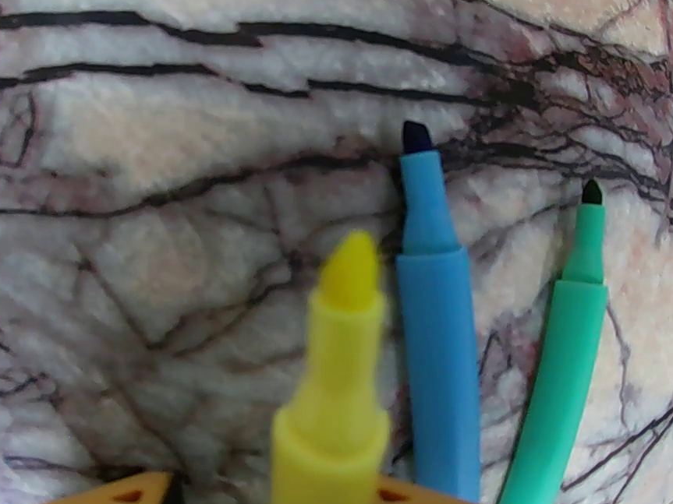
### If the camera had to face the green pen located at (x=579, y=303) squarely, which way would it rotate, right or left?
Right

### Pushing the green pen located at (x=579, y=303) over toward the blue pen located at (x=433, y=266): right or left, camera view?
Left

